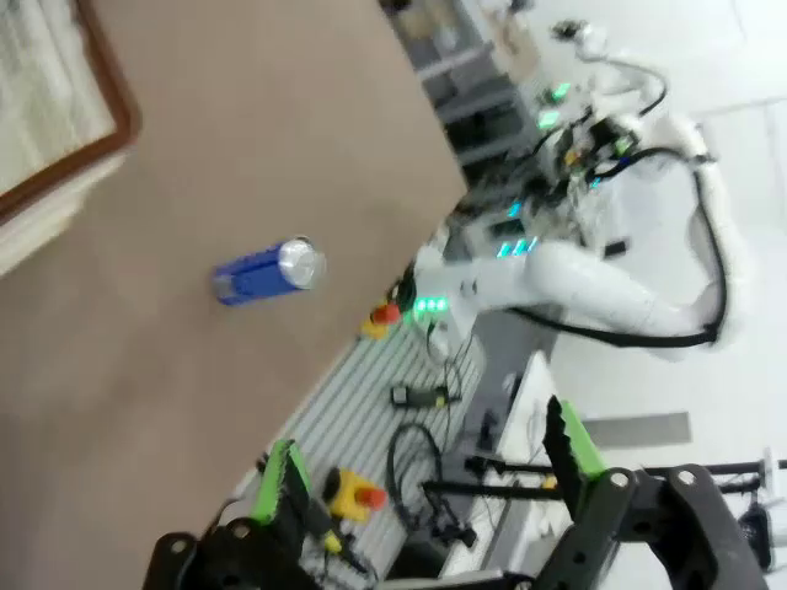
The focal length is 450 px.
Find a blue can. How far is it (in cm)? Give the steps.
Pixel: (269, 269)
Endpoints: (260, 251), (276, 295)
Apparent size = √((276 - 260)² + (295 - 251)²) = 47 px
True size ≈ 4.6 cm
Distance = focal length · true size / apparent size = 450 · 4.6 / 47 = 44.0 cm
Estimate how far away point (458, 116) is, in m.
2.475
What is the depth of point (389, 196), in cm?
76.7
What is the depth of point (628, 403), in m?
2.883
